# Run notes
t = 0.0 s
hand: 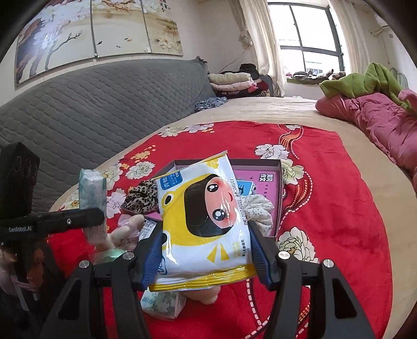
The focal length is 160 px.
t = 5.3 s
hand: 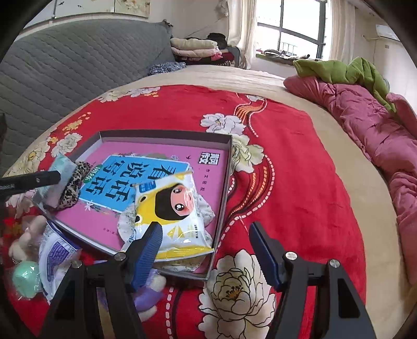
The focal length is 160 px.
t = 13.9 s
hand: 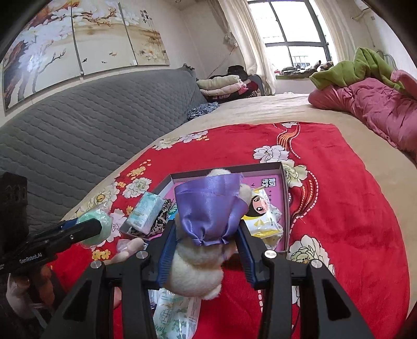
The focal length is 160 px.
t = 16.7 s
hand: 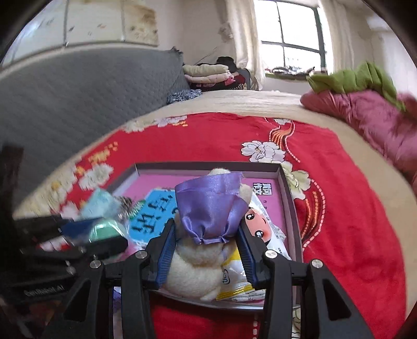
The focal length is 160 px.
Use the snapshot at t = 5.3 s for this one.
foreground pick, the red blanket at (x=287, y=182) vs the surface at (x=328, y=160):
the red blanket at (x=287, y=182)
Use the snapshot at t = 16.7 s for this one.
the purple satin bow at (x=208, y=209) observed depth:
9.6 cm
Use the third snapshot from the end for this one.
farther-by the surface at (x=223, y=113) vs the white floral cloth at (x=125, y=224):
24.1 cm
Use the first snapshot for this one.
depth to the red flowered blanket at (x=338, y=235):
18.3 cm
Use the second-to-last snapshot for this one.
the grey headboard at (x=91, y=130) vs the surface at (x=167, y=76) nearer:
the grey headboard at (x=91, y=130)
